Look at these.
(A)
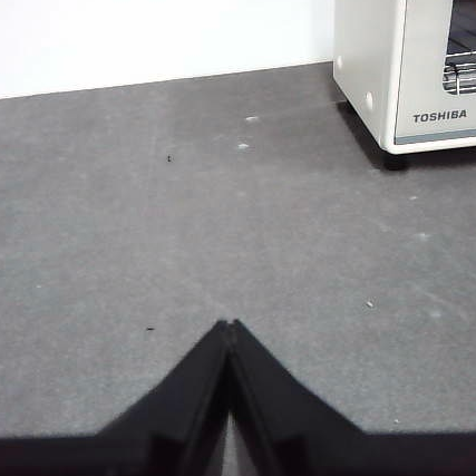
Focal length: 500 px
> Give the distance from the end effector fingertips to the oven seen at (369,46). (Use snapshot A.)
37.0 centimetres
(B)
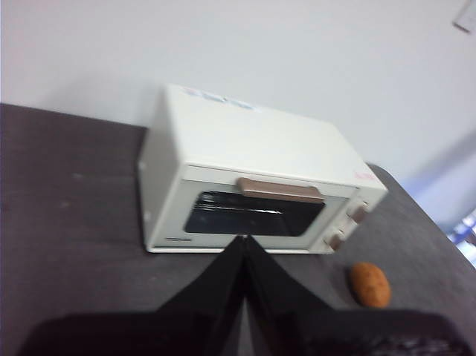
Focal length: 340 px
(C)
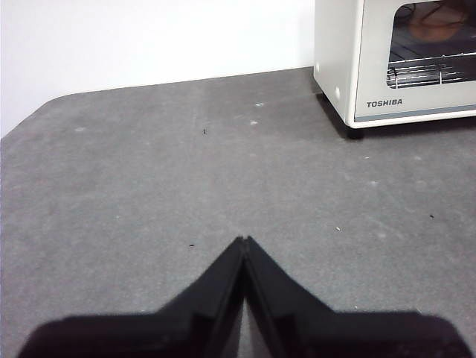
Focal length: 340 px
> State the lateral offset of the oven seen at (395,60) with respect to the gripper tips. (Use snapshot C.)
16.2 centimetres right
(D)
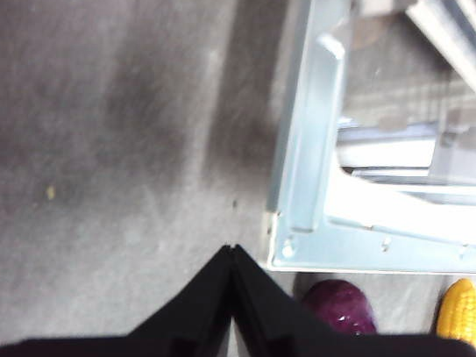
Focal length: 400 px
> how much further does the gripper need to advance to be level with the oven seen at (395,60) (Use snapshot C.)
28.2 centimetres
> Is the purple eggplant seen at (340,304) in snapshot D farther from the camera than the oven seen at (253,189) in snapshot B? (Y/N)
N
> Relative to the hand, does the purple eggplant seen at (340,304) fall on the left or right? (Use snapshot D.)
right
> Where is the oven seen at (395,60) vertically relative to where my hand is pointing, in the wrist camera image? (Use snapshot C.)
6.3 centimetres up
